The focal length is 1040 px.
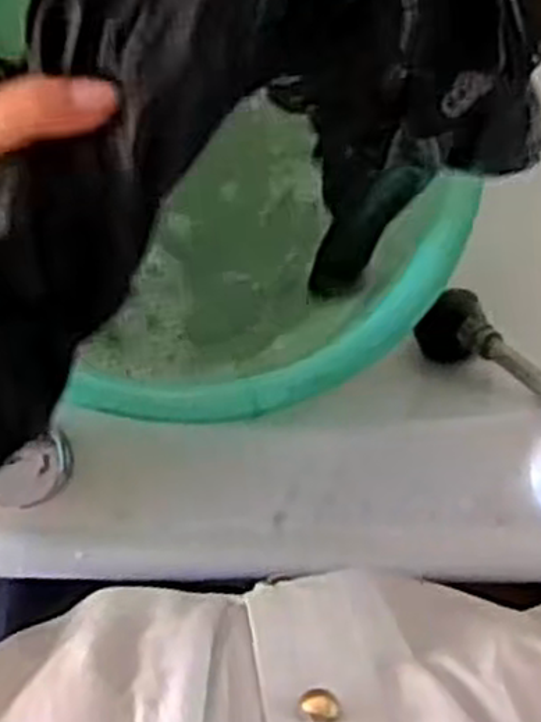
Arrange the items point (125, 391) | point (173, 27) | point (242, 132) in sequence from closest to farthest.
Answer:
point (173, 27) < point (125, 391) < point (242, 132)

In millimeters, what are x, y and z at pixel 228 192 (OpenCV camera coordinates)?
(-28, -110, 696)

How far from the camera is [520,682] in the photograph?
0.965 feet

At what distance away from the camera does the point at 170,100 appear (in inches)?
13.32

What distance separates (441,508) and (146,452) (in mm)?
185

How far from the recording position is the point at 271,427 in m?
0.64

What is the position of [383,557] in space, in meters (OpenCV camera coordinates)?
(0.069, 0.121, 0.639)

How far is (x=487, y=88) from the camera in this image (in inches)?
14.36

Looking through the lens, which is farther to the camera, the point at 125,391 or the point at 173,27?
the point at 125,391

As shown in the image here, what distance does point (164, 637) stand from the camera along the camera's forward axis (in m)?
0.31

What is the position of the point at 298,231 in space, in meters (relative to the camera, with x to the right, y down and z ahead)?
(0.018, -0.086, 0.712)

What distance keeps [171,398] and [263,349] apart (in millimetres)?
151

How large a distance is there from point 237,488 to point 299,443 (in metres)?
0.05

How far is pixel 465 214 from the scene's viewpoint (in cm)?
61.3

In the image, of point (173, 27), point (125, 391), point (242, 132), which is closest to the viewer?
point (173, 27)

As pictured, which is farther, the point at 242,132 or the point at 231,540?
the point at 242,132

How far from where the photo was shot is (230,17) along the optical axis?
13.23 inches

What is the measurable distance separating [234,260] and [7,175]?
36.7 centimetres

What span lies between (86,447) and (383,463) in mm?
183

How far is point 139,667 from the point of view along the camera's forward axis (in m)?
0.30

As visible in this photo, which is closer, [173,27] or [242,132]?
[173,27]

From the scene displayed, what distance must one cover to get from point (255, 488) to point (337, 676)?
332mm

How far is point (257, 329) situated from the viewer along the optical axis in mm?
693
